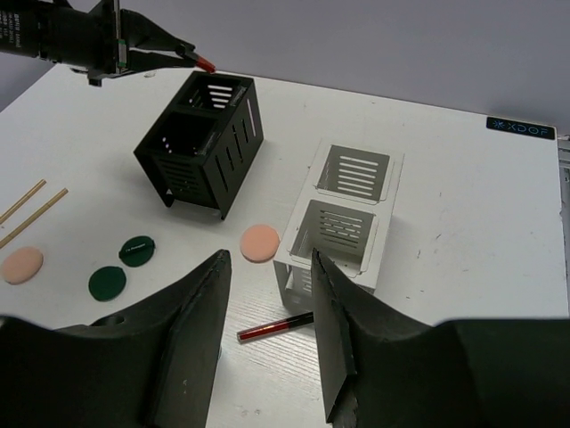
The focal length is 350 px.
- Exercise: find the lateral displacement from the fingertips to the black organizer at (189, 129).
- 5.6 in to the left
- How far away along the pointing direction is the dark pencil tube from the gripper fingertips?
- 3.7 in
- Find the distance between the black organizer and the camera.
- 20.9 in
